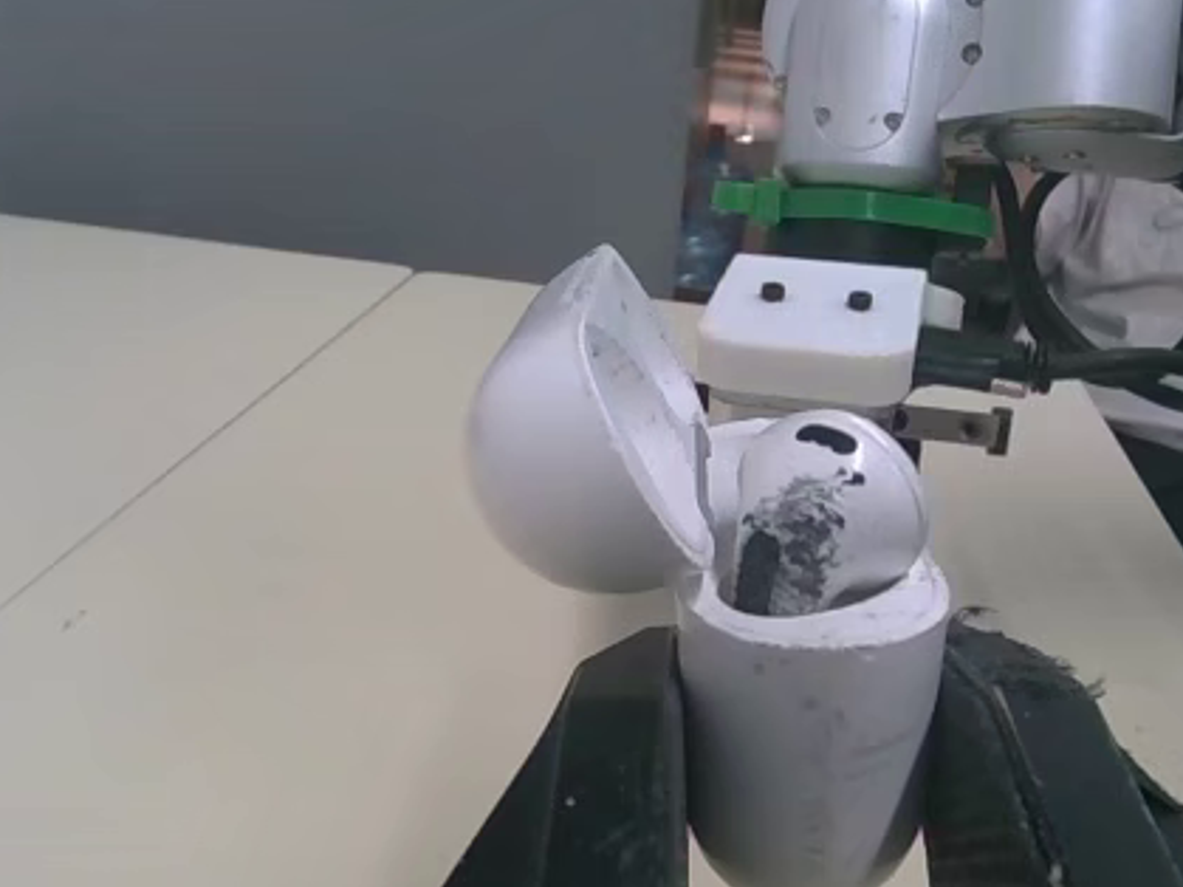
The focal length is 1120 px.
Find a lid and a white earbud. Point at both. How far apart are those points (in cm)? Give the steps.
Lid: pixel (585, 439), depth ~ 7.9 cm
White earbud: pixel (831, 492), depth ~ 7.9 cm
Offset across the image ~ 1.8 cm
Depth offset = 7.9 - 7.9 = 0.0 cm
Total distance = sqrt(offset across the image**2 + depth offset**2) = sqrt(1.8**2 + 0.0**2) = 1.8 cm
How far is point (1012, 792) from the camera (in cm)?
6.9
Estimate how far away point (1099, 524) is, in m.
0.459
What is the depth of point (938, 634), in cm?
7.8
